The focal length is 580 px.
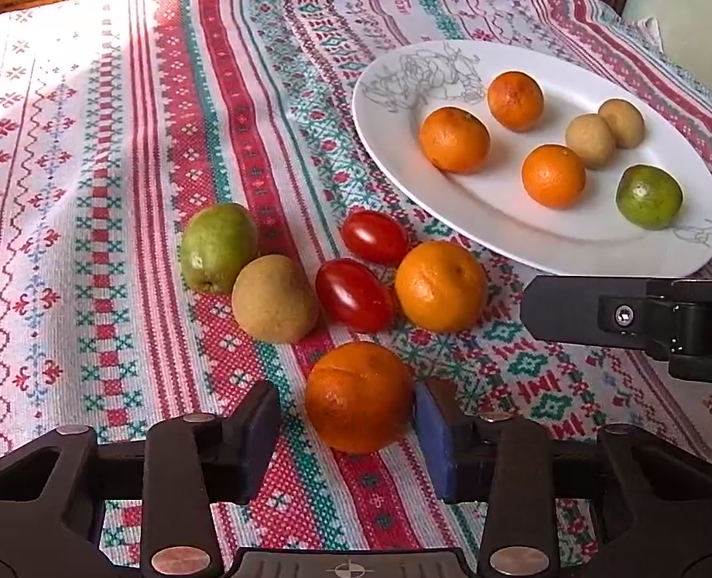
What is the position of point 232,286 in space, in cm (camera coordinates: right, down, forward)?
(-4.2, -0.1, 19.3)

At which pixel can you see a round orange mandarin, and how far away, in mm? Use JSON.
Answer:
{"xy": [359, 397], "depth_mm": 151}

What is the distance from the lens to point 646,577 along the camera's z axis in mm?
54

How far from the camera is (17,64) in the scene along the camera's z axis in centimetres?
28.4

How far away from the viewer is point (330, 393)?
0.503ft

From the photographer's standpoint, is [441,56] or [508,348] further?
[441,56]

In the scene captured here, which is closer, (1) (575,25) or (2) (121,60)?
(2) (121,60)

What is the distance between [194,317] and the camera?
0.20 meters

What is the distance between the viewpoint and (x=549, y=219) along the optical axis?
24.5 centimetres

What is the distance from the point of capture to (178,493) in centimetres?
7.7

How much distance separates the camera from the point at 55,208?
211 millimetres

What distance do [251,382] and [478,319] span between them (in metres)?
0.09

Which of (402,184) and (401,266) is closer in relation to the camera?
(401,266)

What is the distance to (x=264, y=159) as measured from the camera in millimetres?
251

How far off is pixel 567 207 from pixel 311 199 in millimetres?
114

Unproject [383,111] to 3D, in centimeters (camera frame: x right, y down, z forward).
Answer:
(1.3, -8.6, 27.1)

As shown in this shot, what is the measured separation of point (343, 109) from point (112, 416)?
19.2 cm

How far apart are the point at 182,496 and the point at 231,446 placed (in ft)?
0.09
